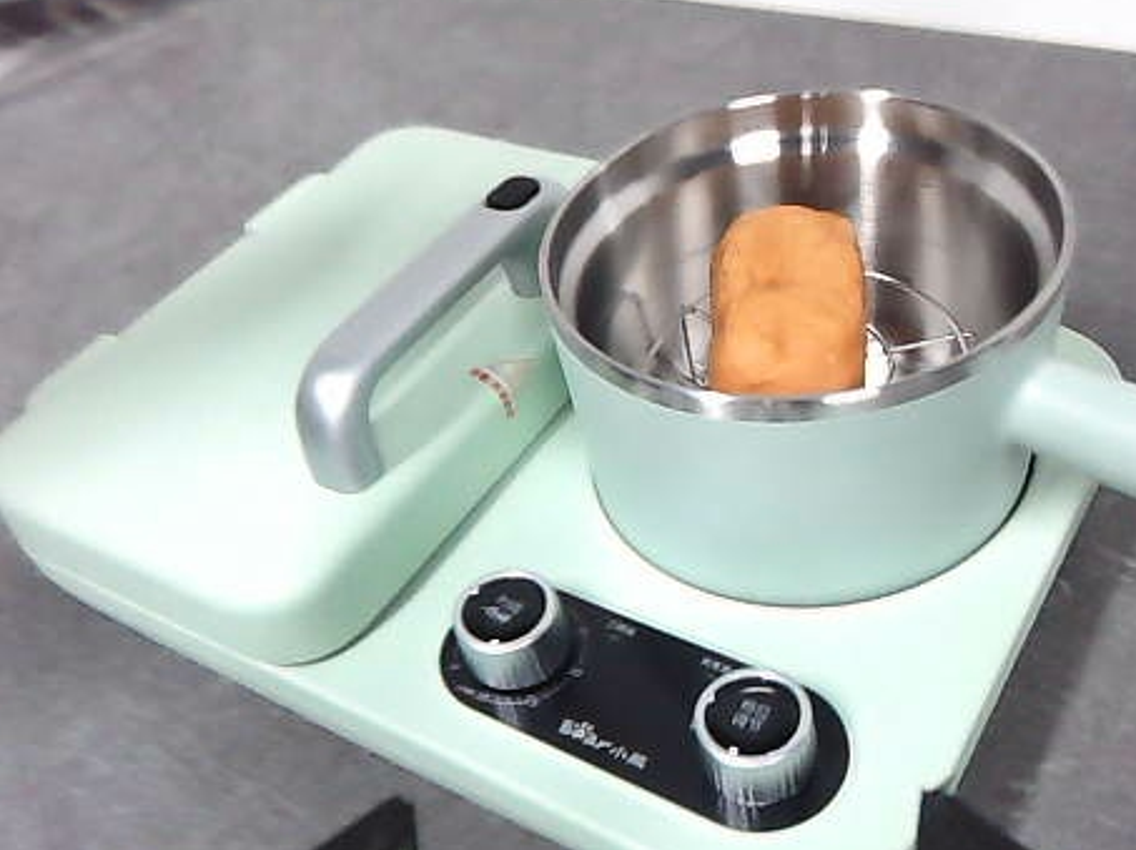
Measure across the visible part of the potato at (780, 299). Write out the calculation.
Actual size ≈ 4.4 cm
Opposite edges: (713, 299), (866, 299)
Size in pixels = 866 - 713 = 153 px
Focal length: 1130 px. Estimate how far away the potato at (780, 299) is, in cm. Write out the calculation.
Depth = focal length · actual size / size in pixels = 1130 · 4.4 / 153 = 32.5 cm
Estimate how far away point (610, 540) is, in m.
0.38
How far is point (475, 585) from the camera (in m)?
0.35
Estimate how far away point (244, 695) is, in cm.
43.1
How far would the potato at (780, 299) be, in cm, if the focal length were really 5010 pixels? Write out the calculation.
Depth = focal length · actual size / size in pixels = 5010 · 4.4 / 153 = 144.1 cm
